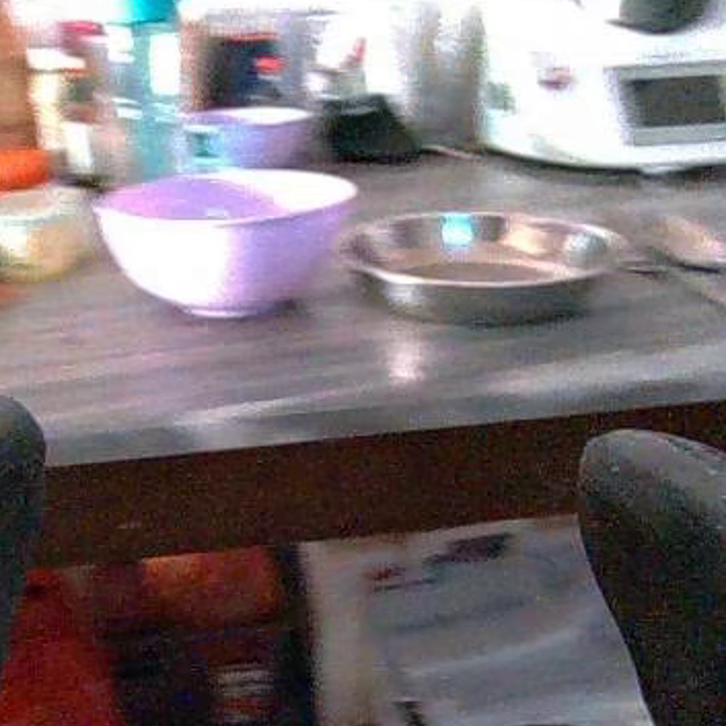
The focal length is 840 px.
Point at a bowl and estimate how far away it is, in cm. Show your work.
Position in the image: (227, 243)
Endpoints: (112, 256), (337, 232)
Size in the image = sqrt((337 - 112)^2 + (256 - 232)^2) = 226 px
True size ≈ 11.9 cm
Depth = focal length * true size / size in the image = 840 * 11.9 / 226 = 44.2 cm
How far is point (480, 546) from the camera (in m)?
0.988
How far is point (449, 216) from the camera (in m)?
0.505
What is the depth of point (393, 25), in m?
0.866
